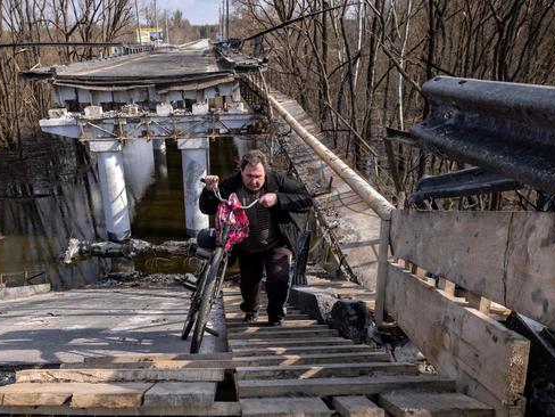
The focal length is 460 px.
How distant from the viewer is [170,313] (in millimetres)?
5118

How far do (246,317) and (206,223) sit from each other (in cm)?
1314

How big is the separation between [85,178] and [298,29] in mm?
13770

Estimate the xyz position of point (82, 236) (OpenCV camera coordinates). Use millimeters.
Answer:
(-7663, 1094, 17697)

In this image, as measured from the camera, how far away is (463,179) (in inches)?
115

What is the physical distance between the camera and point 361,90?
29.1 metres

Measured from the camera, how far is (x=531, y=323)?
2038 mm

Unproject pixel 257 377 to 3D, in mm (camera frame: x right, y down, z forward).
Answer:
(-102, 851, 2328)

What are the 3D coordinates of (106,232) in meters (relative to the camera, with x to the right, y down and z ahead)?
(-6.80, 0.97, 17.96)

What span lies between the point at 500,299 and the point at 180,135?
14.8 metres

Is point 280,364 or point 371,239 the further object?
point 371,239

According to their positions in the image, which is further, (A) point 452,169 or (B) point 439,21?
(A) point 452,169

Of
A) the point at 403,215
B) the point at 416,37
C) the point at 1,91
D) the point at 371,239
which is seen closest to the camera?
the point at 403,215

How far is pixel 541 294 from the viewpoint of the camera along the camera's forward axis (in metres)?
1.69

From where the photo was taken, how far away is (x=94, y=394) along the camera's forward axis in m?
1.96

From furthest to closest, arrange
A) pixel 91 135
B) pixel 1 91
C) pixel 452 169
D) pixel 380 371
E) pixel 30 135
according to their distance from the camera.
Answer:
pixel 30 135, pixel 1 91, pixel 91 135, pixel 452 169, pixel 380 371

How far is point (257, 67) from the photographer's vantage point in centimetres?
1524

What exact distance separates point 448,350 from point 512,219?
0.77 metres

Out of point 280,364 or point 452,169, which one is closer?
point 280,364

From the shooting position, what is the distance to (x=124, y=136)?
15480 millimetres

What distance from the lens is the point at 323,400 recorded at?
210 centimetres

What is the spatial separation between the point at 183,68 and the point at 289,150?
7242 millimetres

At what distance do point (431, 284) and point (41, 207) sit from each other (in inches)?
815
